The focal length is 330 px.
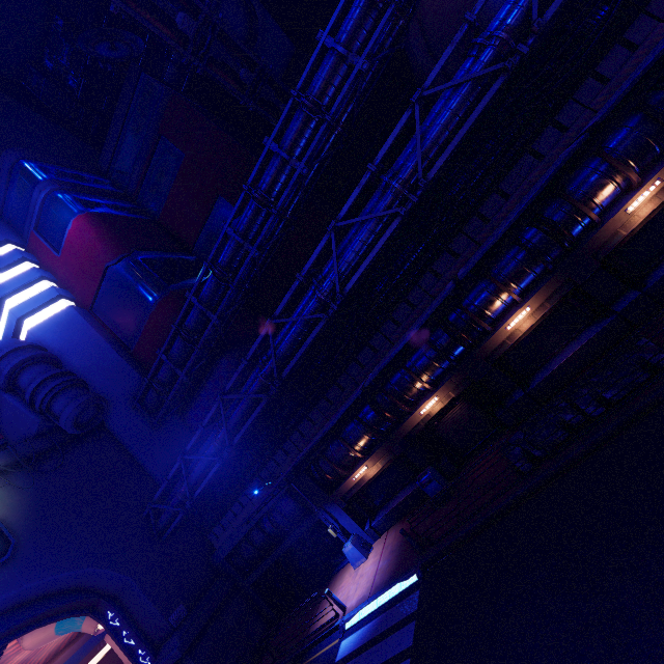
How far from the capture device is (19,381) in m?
21.1

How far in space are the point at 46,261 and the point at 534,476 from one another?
37.2 m

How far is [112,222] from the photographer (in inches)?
1097

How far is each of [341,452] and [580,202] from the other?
1427cm

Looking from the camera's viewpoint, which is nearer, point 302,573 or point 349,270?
point 349,270

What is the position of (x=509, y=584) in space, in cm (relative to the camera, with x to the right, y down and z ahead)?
(436, 619, 813)

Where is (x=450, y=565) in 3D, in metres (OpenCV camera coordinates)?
(3.79, 7.47, 10.59)

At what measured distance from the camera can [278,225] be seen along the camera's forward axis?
18688mm

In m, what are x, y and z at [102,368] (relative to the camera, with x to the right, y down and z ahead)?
(-17.59, 2.82, 25.41)

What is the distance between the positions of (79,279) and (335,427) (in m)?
25.7

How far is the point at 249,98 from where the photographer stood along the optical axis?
22375 millimetres

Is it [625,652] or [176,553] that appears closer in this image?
[625,652]

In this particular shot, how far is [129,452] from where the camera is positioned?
78.3 ft

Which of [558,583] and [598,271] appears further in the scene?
[598,271]

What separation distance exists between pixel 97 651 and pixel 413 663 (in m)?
56.6

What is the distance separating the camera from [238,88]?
2198 centimetres

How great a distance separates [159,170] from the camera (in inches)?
1270

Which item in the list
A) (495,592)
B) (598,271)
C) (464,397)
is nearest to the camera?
(495,592)

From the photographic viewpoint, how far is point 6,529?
16688mm

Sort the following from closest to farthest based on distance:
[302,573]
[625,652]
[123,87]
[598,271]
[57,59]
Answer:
1. [625,652]
2. [598,271]
3. [302,573]
4. [123,87]
5. [57,59]

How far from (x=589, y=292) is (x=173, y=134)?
34.5 m

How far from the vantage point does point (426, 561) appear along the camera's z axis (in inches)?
457

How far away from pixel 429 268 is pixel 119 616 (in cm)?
2567
